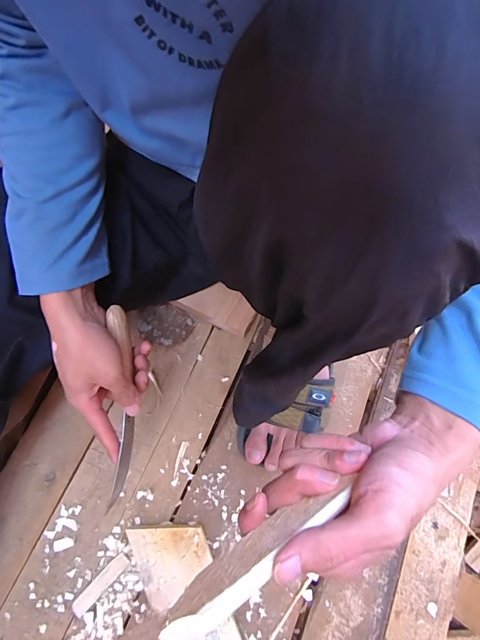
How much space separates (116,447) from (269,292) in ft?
0.94

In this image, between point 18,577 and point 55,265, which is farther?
point 18,577

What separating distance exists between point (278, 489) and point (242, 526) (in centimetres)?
3.1

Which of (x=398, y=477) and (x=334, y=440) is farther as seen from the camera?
(x=334, y=440)

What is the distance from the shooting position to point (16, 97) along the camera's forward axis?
30.9 centimetres

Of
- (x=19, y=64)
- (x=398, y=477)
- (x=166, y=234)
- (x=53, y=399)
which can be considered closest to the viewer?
(x=398, y=477)

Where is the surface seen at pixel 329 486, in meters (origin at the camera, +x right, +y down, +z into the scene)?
(0.055, 0.102, 0.227)

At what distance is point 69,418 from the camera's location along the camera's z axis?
1.762ft

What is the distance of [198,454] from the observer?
527 millimetres

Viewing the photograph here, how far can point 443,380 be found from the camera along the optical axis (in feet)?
0.86

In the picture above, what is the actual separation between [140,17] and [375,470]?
0.990 ft

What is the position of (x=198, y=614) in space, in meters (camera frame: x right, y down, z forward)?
(-0.020, 0.142, 0.180)

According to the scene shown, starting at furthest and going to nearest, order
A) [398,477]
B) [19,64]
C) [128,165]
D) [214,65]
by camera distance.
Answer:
[128,165] → [19,64] → [214,65] → [398,477]

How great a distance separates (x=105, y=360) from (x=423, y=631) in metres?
0.51

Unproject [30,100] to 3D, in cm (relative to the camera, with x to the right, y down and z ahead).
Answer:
(-17.6, -18.4, 31.2)

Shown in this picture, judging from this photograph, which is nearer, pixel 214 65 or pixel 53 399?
pixel 214 65

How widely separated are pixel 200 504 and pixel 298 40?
518mm

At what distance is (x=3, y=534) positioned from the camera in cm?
49.0

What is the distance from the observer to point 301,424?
0.49 metres

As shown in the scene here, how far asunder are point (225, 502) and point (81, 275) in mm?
350

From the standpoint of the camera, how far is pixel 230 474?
514mm

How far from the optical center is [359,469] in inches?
9.13

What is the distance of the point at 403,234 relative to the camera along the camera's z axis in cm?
12.5
